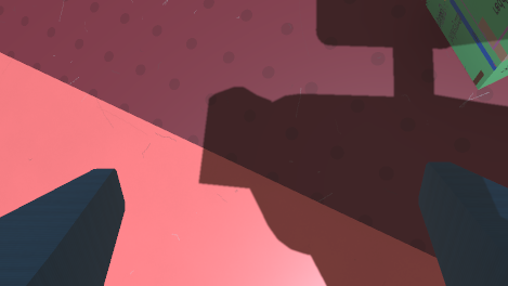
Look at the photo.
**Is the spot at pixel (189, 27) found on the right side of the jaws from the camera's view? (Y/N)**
N

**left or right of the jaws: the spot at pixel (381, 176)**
I'd say right.

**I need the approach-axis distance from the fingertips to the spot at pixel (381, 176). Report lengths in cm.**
Estimated 6.2 cm.

